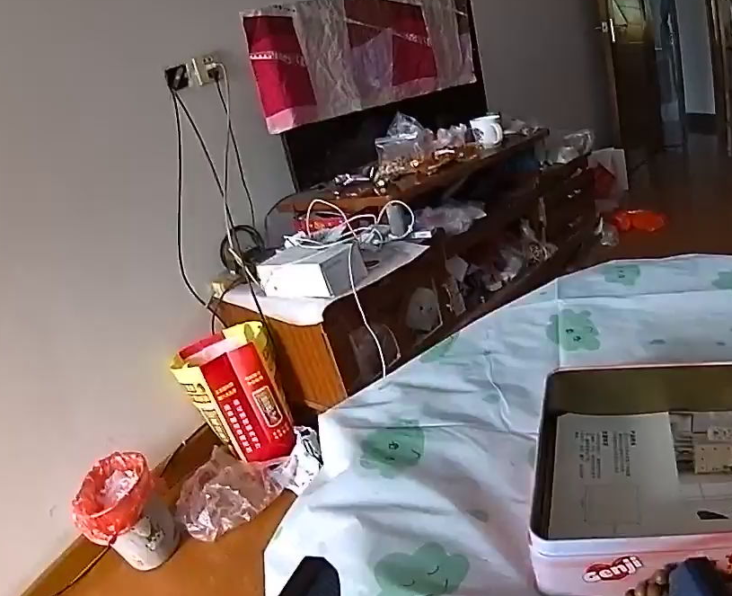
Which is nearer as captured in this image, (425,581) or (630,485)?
(425,581)

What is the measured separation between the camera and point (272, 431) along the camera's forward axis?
1366 millimetres

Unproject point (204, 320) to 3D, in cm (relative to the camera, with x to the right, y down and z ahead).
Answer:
(-45.4, 4.6, 150.5)

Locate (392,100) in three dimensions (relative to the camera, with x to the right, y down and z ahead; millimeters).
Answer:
(53, -615, 1646)

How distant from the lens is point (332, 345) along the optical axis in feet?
4.092

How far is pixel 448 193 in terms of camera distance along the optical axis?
5.635ft

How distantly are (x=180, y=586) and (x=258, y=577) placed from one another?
21.4 centimetres

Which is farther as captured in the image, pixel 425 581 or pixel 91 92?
pixel 91 92

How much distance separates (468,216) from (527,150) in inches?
18.79

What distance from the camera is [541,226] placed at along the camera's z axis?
183.2 centimetres

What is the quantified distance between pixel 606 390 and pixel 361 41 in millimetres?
1462

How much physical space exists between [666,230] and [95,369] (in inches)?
88.16

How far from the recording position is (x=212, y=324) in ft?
4.982

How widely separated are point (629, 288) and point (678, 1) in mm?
4741

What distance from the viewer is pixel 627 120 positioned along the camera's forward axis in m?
3.020

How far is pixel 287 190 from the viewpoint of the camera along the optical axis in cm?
162.8

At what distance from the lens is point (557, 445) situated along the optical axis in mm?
331

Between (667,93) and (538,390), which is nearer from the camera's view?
(538,390)

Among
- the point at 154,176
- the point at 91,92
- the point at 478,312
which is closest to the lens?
the point at 91,92

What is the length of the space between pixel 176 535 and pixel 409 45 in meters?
1.544

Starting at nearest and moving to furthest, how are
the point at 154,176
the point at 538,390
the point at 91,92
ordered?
the point at 538,390, the point at 91,92, the point at 154,176

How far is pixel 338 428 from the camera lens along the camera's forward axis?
408 millimetres

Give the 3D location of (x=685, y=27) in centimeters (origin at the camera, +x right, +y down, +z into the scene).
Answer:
(249.2, -251.6, 380.3)
